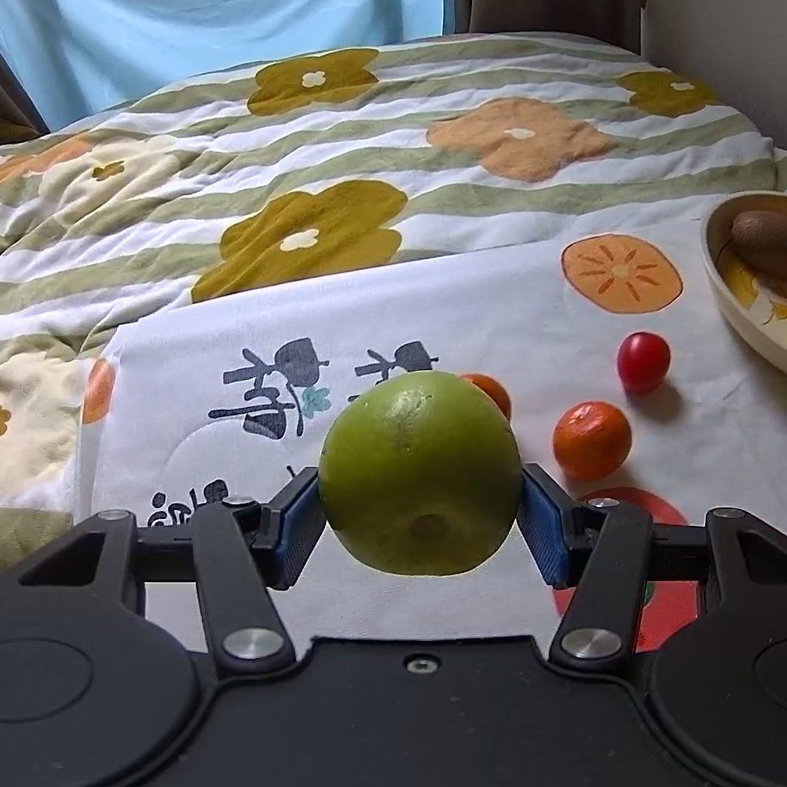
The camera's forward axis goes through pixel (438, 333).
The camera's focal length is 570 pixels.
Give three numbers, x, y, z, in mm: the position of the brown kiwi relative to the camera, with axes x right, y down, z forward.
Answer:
[241, -75, 338]
